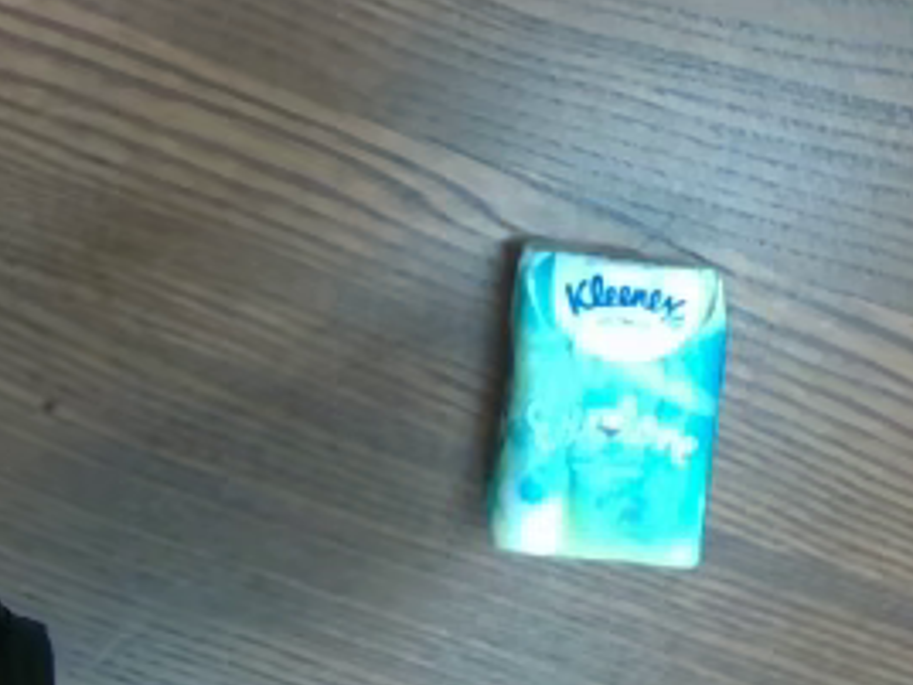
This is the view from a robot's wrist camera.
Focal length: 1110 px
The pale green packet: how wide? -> 5.0 centimeters
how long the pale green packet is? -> 7.3 centimeters
